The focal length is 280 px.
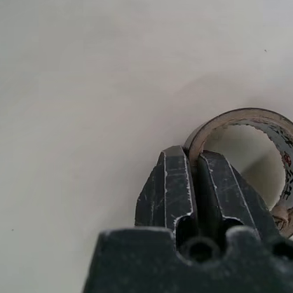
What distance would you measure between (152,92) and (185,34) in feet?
0.095

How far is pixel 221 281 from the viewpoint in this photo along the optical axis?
1.93 inches

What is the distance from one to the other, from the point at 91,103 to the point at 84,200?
39 millimetres

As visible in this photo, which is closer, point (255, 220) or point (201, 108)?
point (255, 220)

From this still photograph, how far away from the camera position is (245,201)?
0.065 metres

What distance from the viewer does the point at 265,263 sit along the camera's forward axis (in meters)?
0.052

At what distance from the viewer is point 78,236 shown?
111 millimetres

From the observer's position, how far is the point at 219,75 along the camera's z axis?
11.5cm

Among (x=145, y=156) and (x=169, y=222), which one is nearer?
(x=169, y=222)

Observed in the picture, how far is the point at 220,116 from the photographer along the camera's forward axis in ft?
0.364

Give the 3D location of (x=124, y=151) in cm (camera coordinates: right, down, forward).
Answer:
(-0.9, 0.2, 11.2)

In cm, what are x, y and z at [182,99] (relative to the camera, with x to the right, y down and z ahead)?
(1.5, -2.0, 11.3)

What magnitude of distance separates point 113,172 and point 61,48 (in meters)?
0.053

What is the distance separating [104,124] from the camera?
0.370 feet

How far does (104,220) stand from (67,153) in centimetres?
3.0

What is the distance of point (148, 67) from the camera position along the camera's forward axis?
0.115 meters
